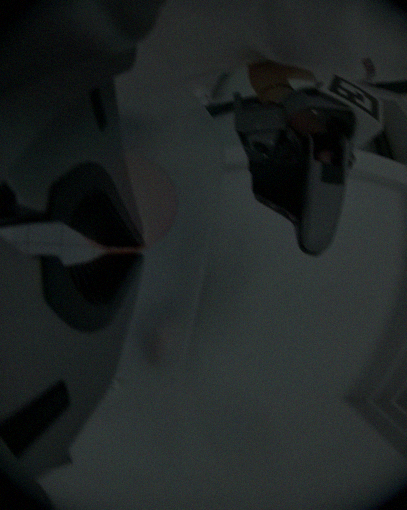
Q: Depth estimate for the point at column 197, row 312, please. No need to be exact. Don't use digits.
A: sixty-five centimetres
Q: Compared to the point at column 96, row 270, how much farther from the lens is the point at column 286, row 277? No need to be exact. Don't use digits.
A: thirty-seven centimetres
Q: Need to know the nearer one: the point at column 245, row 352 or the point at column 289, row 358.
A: the point at column 289, row 358
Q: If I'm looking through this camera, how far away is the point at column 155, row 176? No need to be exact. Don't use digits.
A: twelve centimetres
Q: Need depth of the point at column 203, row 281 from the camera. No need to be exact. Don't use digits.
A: sixty-five centimetres
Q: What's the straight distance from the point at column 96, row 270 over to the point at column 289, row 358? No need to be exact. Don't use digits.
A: sixty-seven centimetres
